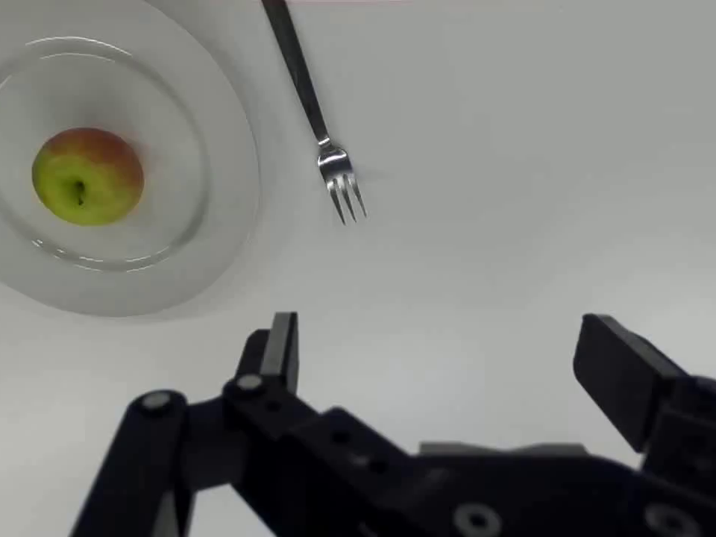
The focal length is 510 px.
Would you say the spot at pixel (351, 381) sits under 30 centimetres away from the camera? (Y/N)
N
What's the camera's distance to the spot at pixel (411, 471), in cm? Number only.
8.2
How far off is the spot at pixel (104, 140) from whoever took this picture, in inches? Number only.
13.1
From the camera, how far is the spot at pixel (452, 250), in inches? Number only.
17.6
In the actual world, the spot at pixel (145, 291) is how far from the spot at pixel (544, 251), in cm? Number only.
34.7
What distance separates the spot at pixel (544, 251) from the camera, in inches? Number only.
17.9
